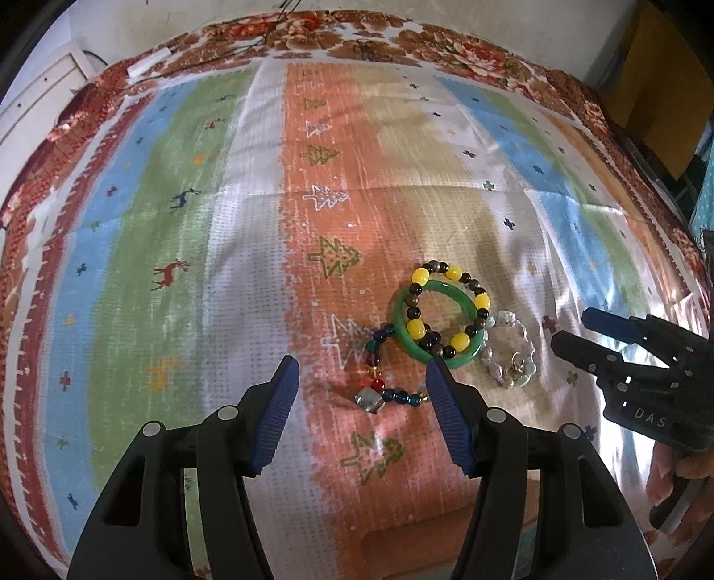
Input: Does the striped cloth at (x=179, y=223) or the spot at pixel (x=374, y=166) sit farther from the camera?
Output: spot at pixel (x=374, y=166)
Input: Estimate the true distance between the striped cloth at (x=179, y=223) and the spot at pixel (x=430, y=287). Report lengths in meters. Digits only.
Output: 0.233
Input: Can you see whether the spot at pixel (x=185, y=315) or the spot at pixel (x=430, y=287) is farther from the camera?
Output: spot at pixel (x=430, y=287)
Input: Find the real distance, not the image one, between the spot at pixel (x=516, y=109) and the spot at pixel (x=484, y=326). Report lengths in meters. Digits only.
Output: 0.598
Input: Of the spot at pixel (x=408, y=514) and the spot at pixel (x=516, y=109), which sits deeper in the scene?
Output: spot at pixel (x=516, y=109)
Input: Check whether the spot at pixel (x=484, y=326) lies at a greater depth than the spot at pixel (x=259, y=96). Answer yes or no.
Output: No.
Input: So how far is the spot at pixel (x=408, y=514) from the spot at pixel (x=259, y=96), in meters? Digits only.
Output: 0.529
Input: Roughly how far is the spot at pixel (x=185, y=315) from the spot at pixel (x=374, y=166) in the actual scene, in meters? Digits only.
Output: 0.233
